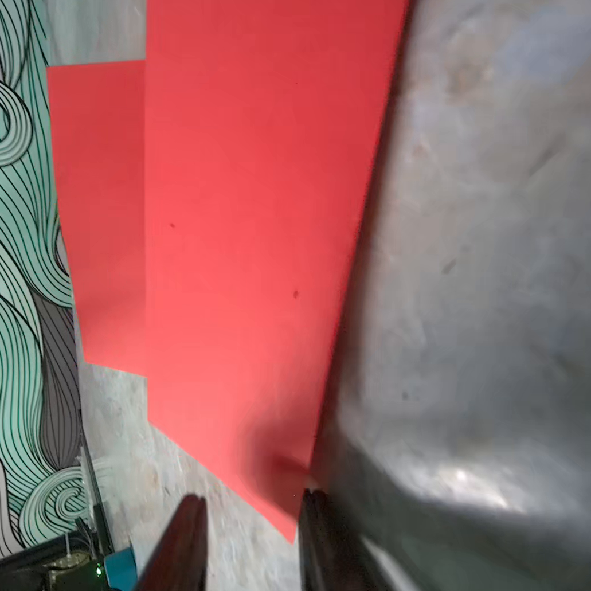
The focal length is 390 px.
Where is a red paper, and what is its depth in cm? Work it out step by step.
Pixel: (97, 95)
Endpoints: (95, 64), (97, 364)
Apparent size = √((97 − 95)² + (364 − 64)²) = 300 px
Real size ≈ 11.4 cm
Depth = focal length × real size ÷ apparent size = 390 × 11.4 ÷ 300 = 14.8 cm
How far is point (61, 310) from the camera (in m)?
0.682
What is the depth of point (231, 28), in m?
0.085
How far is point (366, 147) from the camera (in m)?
0.065
